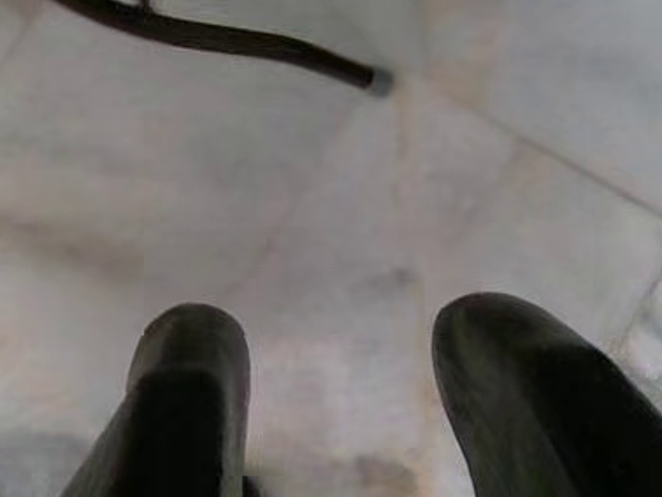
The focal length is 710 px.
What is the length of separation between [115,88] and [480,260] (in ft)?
1.23

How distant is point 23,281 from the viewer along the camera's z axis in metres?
0.64

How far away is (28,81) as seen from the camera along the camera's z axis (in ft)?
2.19

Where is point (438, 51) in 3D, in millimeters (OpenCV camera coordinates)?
(98, -182, 691)

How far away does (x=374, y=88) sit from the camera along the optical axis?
0.68 metres

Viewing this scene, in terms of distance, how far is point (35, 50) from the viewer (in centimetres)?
67.2

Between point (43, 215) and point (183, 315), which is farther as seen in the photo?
point (43, 215)

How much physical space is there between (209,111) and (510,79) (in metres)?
0.28

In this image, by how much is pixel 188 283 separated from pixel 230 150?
0.13 m

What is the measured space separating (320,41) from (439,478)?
0.42 metres

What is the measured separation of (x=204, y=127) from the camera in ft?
2.19

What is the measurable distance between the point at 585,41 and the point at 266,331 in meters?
0.40

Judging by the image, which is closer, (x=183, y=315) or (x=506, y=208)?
(x=183, y=315)

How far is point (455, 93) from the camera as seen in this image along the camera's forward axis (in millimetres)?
685

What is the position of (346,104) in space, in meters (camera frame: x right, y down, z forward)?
(0.013, -0.133, 0.677)

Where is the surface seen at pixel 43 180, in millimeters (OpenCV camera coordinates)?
(-271, -65, 652)

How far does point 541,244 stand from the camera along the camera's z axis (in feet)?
2.19

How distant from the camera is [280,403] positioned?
2.072ft

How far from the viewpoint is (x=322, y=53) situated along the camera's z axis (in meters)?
0.62

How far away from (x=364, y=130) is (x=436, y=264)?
0.459ft

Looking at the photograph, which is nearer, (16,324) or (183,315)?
(183,315)
